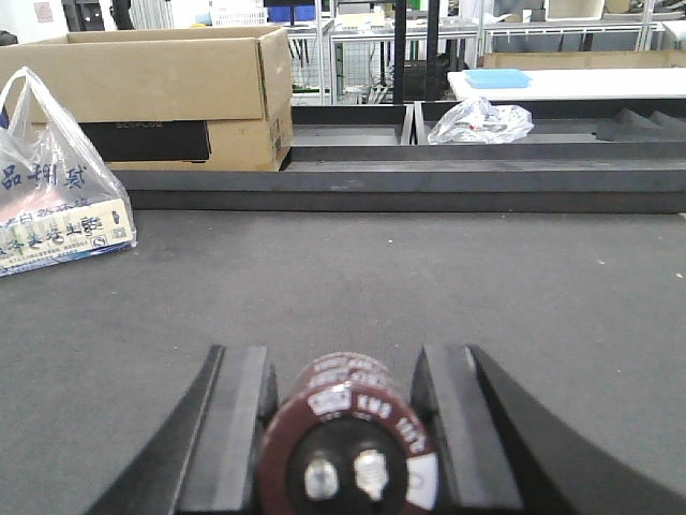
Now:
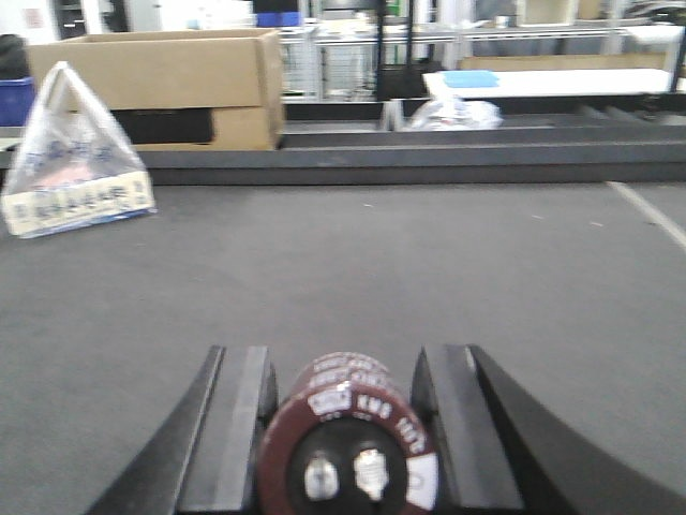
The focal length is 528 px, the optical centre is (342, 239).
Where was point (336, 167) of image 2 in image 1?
[350, 191]
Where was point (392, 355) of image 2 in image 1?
hidden
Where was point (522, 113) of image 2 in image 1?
[556, 117]
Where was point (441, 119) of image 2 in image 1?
[467, 125]
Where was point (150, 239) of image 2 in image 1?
[126, 284]
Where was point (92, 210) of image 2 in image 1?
[59, 246]
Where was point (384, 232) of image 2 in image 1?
[409, 277]
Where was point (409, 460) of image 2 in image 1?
moved
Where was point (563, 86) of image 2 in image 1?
[601, 87]
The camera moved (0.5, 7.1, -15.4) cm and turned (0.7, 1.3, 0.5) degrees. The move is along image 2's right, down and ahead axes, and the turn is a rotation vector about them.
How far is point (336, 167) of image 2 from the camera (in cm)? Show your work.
In image 1: (350, 191)
Lens distortion: small
Without the rotation = (350, 191) rotated by (-0.7, -1.3, -0.5) degrees = (338, 197)
Disparity in y = 197 − 167 = 30 px
Pixels from centre = 197 − 239 = -42 px
Depth = (focal length × move down − pixels from centre × move ahead) ÷ disparity = (528 × 7.1 − (-42) × (-15.4)) ÷ 30 = (3748.8 − 646.8) ÷ 30 = 3102 ÷ 30 = 103.4 cm
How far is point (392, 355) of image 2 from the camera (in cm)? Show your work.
In image 1: hidden, so can't triangulate
Estimated depth ≈ 59.0 cm
